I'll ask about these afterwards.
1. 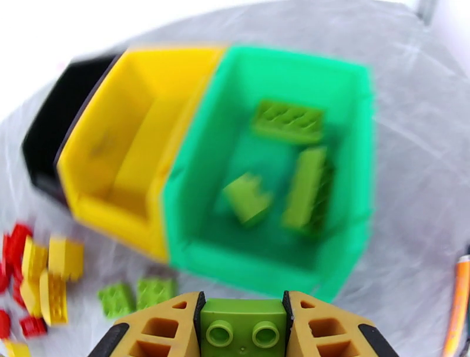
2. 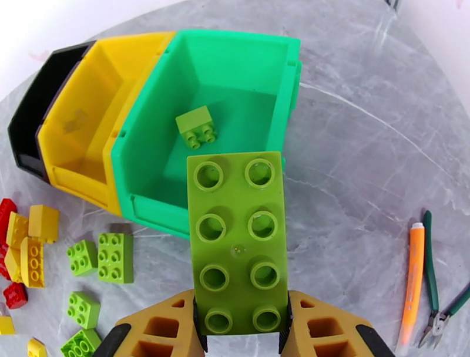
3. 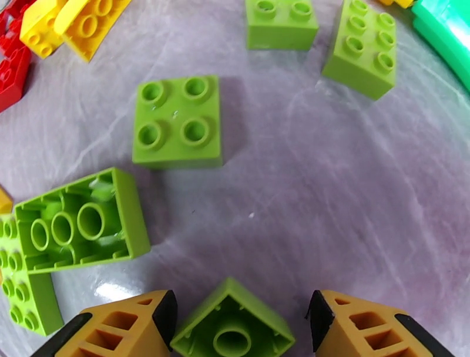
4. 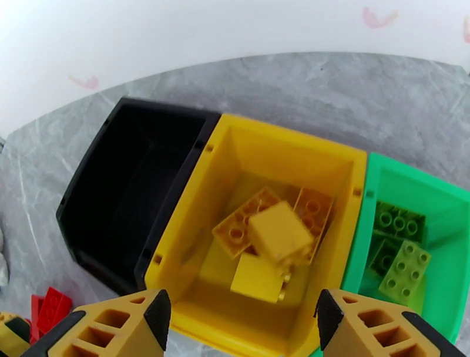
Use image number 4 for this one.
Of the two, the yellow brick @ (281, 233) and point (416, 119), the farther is point (416, 119).
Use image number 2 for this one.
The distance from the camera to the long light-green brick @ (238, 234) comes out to eight centimetres.
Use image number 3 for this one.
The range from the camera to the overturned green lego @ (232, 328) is seven centimetres.
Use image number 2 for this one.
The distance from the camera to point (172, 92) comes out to twenty-two centimetres.
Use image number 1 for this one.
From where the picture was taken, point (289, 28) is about thirty centimetres away.
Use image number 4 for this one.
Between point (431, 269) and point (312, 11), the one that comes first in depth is point (431, 269).
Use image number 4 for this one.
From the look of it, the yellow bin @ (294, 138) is eighteen centimetres from the camera.
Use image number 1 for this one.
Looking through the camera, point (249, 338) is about seven centimetres away.
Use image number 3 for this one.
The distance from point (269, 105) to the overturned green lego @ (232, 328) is nine centimetres.
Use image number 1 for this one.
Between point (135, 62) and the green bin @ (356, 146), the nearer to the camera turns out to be the green bin @ (356, 146).
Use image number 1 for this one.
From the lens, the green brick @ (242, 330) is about seven centimetres away.
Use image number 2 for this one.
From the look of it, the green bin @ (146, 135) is nineteen centimetres from the camera.
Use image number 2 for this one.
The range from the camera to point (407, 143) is twenty-three centimetres.
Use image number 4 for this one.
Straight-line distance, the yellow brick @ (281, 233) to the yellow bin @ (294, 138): seven centimetres.
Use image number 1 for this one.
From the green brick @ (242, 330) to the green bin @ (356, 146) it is thirteen centimetres.
